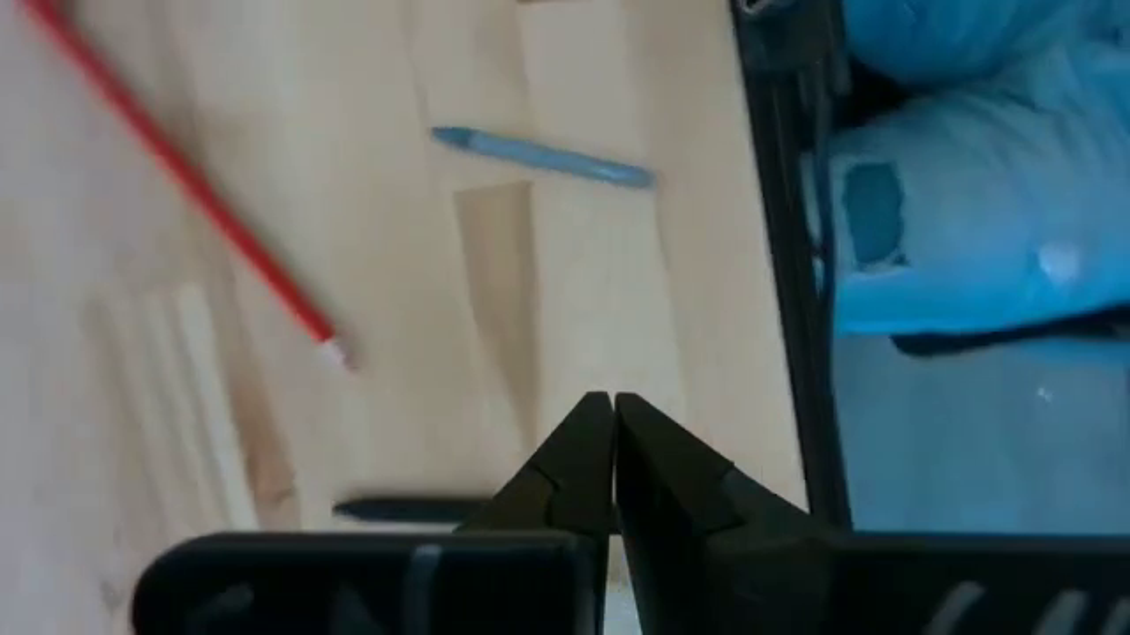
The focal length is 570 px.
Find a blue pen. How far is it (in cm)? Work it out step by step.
Position in the image: (527, 152)
Edge pixels: (433, 131), (654, 183)
Size in the image = √((654 - 433)² + (183 - 131)²) = 227 px
Physical size ≈ 9.2 cm
Depth = focal length · physical size / size in the image = 570 · 9.2 / 227 = 23.1 cm
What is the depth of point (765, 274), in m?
0.256
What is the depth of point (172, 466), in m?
0.202
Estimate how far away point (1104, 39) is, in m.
0.414
